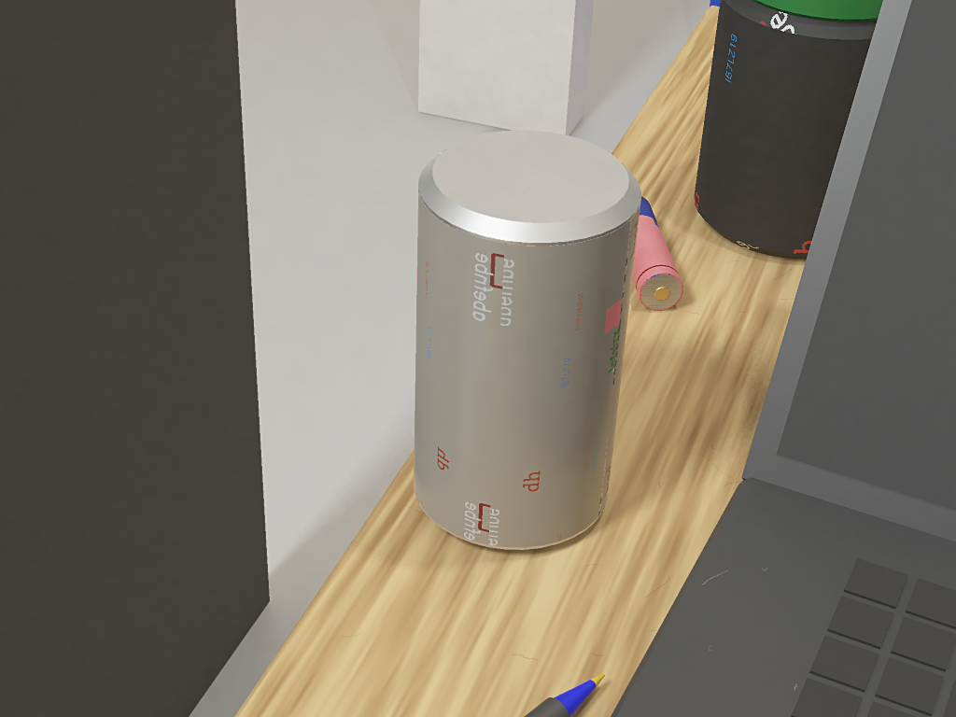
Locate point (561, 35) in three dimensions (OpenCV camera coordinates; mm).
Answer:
(110, -427, 1998)

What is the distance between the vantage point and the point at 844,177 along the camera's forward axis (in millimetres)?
501

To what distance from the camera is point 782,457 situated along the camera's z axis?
505 millimetres

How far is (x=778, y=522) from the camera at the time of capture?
489 mm

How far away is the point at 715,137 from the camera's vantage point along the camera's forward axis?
0.641m

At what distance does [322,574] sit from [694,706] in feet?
3.158

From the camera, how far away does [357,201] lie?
192.7 cm

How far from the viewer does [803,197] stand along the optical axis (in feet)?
2.059

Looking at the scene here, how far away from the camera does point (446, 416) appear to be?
466 millimetres

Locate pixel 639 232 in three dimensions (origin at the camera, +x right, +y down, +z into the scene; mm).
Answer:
(67, -52, 629)

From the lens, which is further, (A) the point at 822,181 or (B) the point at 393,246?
(B) the point at 393,246

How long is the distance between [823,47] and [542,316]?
222 mm

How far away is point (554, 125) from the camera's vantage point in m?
2.074

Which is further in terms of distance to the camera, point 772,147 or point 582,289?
point 772,147

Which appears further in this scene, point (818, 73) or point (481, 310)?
point (818, 73)

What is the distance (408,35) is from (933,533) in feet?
6.503

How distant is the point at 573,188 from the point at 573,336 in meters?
0.043

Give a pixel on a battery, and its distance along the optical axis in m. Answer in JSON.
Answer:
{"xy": [654, 265], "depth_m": 0.607}
